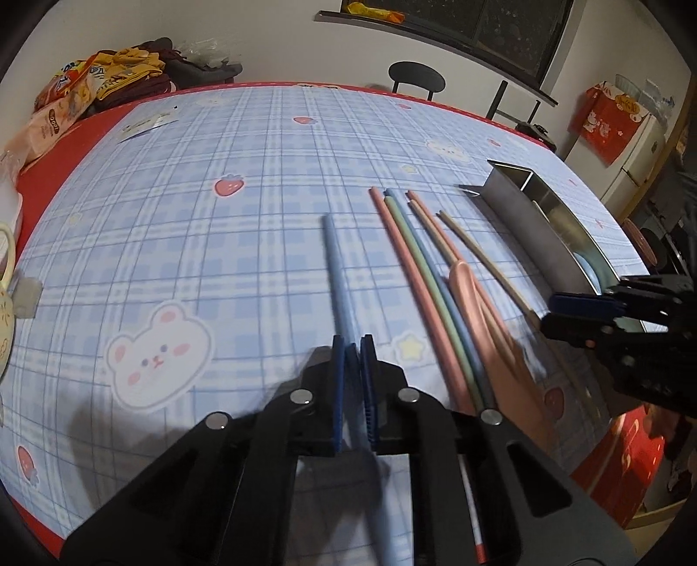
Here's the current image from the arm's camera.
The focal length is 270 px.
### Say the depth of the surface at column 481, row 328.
5.7in

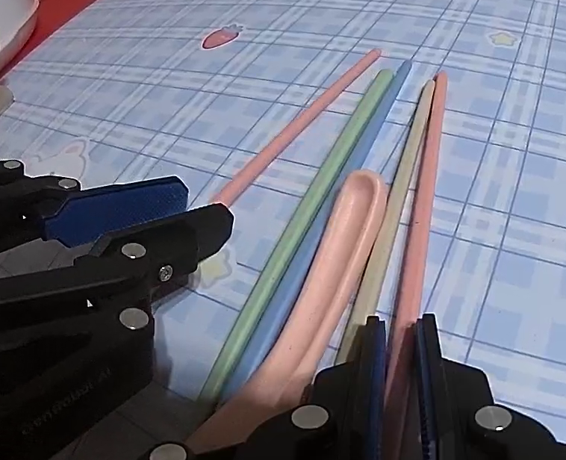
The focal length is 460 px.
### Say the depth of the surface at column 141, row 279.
4.3in

